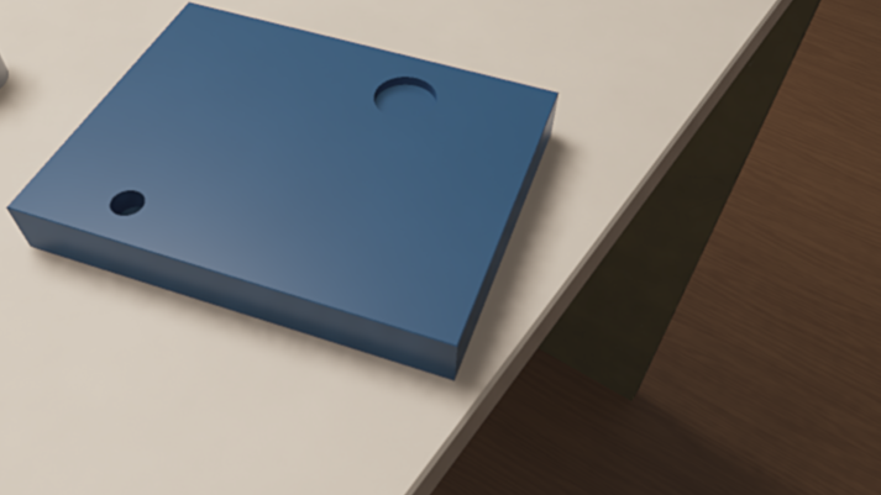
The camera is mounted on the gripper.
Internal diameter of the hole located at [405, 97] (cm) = 3.1
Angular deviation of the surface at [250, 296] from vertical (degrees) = 0
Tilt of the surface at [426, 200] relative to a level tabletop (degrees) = 0
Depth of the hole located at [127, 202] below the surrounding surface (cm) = 1.1
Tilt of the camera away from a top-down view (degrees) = 39
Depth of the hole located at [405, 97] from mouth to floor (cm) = 0.5
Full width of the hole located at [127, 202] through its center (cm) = 1.5
